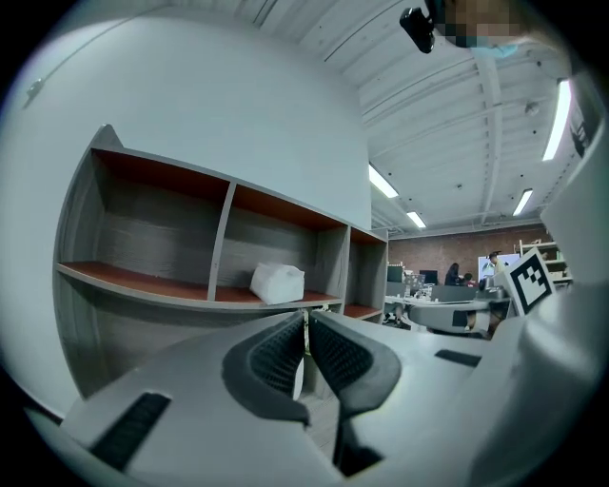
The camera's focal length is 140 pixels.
Point (239, 172) appears at a camera distance of 33.8 cm.
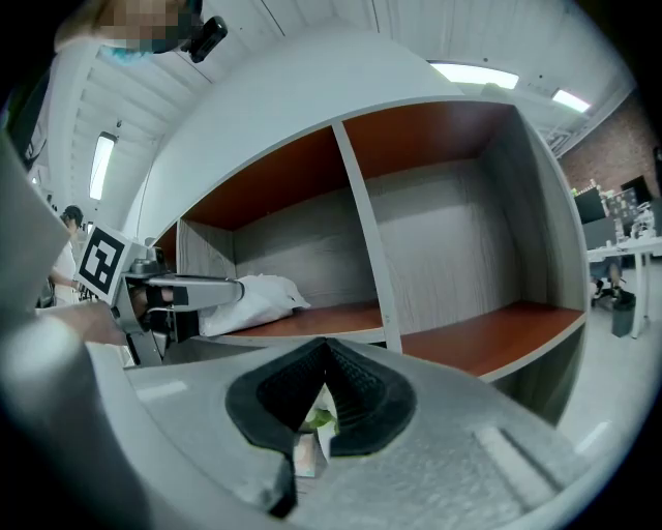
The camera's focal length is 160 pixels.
The pack located at (257, 294) appears at a camera distance of 18.0 cm.
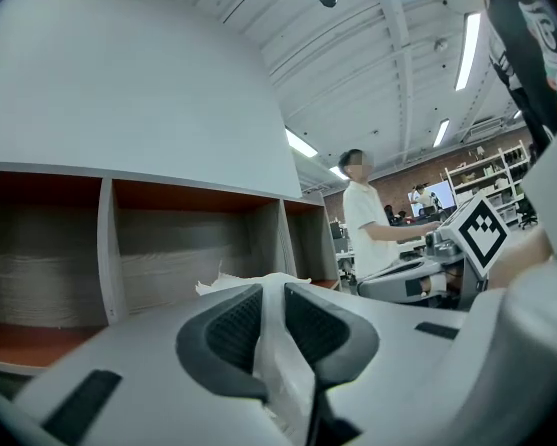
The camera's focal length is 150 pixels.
Point (341, 183) appears at a camera distance of 405.3 cm.
